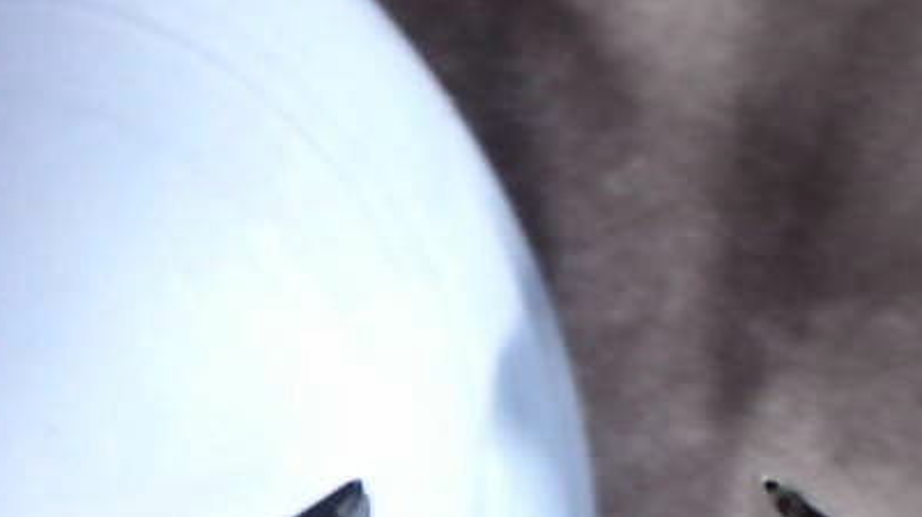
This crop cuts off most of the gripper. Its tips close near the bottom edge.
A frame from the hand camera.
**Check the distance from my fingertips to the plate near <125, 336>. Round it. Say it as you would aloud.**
Eight centimetres

